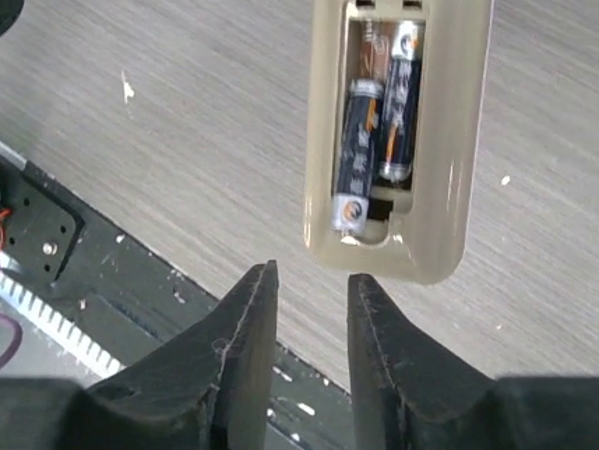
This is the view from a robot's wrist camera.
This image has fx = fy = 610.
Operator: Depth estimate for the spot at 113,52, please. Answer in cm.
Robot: The spot at 113,52 sits about 44.8 cm away.
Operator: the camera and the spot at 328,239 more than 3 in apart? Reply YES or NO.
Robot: YES
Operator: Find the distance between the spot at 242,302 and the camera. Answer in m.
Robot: About 0.117 m.
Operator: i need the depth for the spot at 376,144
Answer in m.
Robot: That's 0.162 m.
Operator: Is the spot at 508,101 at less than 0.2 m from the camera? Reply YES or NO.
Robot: NO
